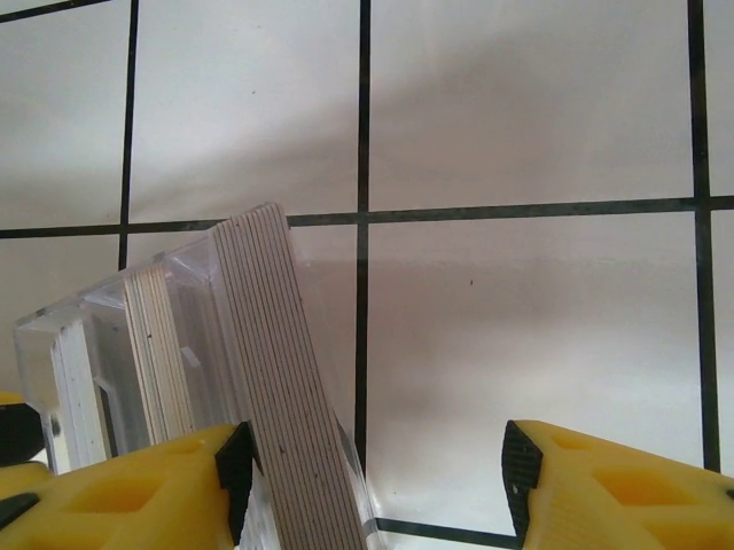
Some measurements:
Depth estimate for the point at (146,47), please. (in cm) The estimated depth of the point at (146,47) from the camera is 18.3 cm.
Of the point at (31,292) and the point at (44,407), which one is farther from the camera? Of the point at (44,407) and the point at (31,292), the camera is farther from the point at (31,292).
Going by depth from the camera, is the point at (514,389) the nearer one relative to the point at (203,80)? Yes
